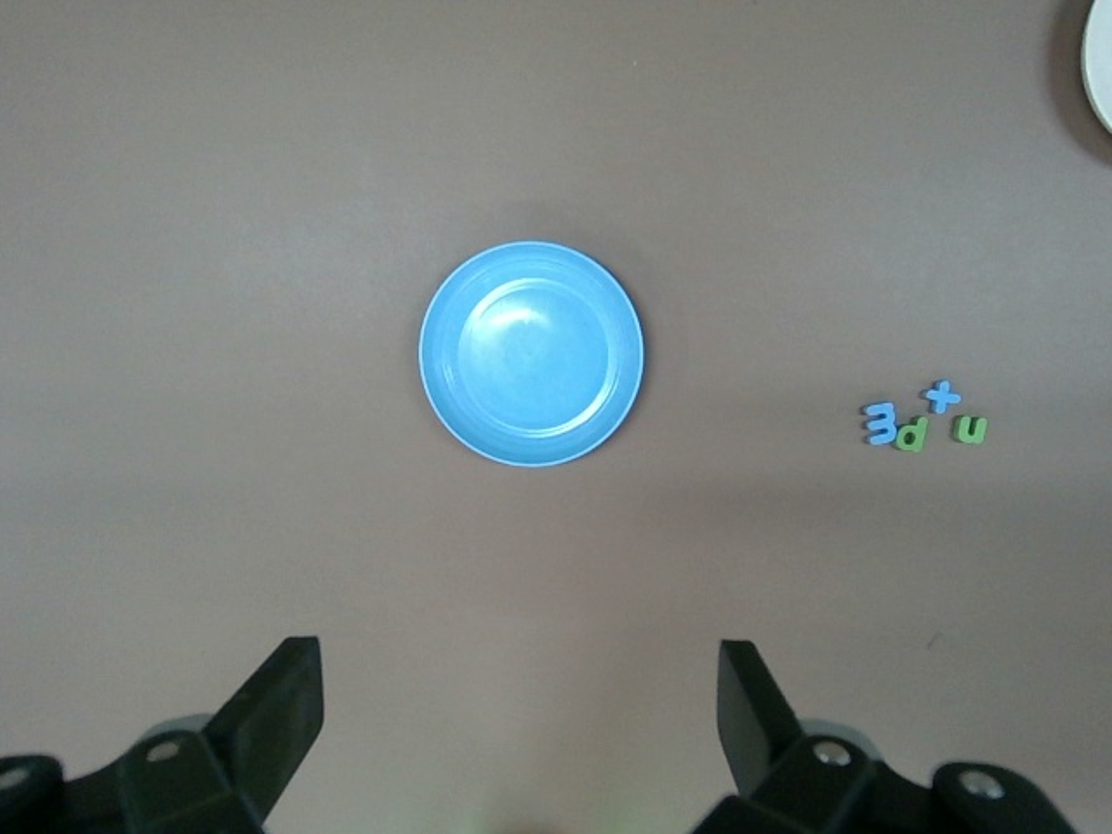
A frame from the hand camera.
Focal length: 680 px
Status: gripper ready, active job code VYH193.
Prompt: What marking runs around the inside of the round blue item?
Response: A raised circular ring runs around its flat centre.

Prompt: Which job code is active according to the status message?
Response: Job code VYH193

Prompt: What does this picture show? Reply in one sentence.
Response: A blue plate sits on a plain greyish surface with a few small colourful letter and symbol pieces to its right, a white object partly in view at the top right corner, and two black gripper fingers at the bottom.

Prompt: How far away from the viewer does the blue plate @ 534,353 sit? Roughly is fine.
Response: 61 centimetres

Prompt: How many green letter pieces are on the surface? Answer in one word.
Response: Two

